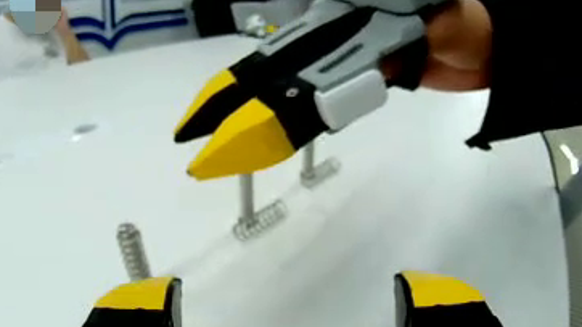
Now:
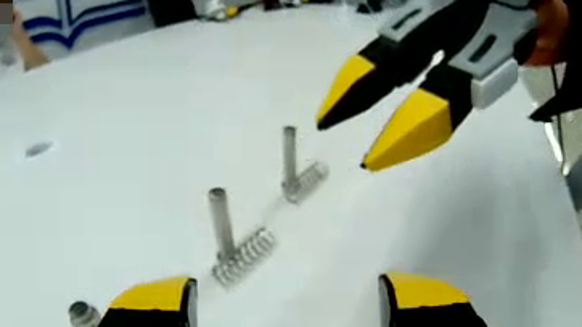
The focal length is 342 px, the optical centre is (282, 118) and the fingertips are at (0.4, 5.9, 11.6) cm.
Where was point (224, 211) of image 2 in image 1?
[248, 184]
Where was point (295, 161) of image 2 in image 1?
[313, 156]
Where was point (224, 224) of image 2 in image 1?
[247, 194]
